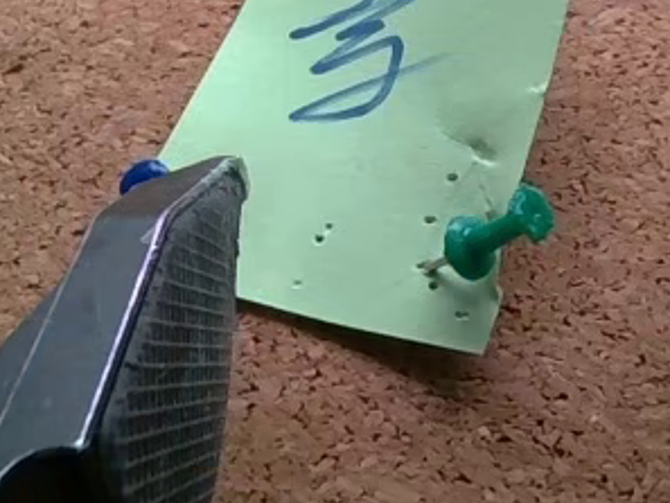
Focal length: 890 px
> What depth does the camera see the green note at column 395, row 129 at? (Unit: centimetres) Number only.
11.9
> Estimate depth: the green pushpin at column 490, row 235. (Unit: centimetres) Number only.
9.9
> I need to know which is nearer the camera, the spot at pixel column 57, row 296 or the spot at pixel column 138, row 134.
spot at pixel column 57, row 296
